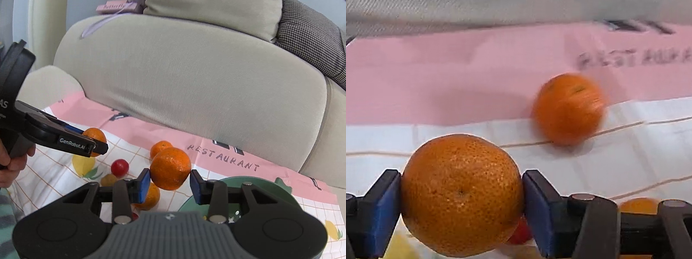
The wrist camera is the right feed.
The true width of the orange mandarin @ <461, 195> is 0.039 m.
The camera is separated from the orange mandarin @ <461, 195> by 0.122 m.
